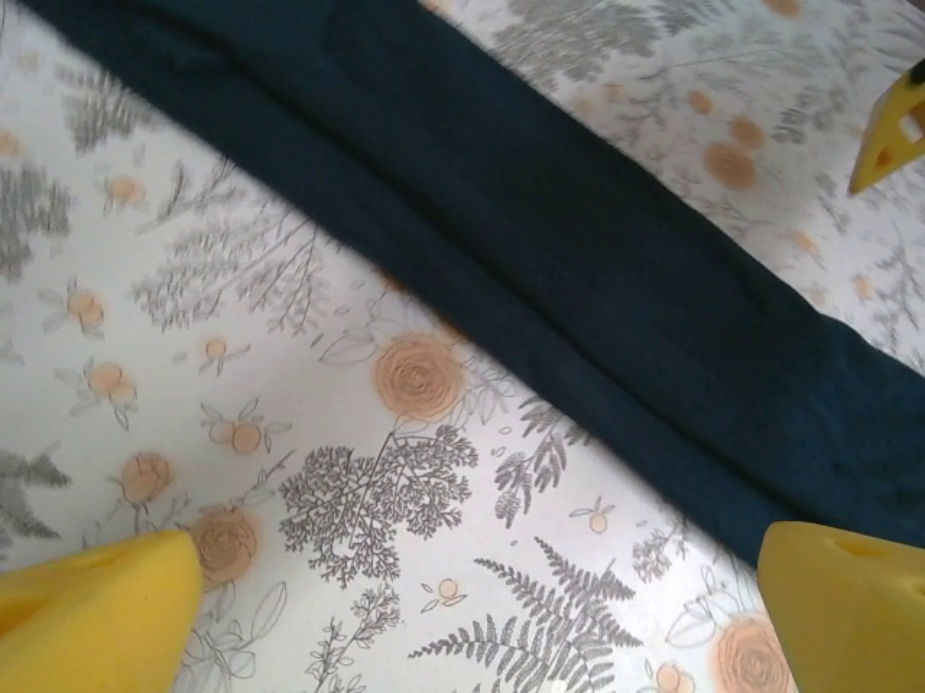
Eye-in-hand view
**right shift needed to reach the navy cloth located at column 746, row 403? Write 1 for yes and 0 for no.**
1

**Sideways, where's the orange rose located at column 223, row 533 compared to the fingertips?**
Left: 9.5 centimetres.

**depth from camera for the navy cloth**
28.4 centimetres.

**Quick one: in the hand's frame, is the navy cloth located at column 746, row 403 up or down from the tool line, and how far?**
Down: 7.8 centimetres.

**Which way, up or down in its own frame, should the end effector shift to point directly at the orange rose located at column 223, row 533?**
Down.

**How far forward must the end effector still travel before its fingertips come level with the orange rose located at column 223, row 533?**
9.2 centimetres.

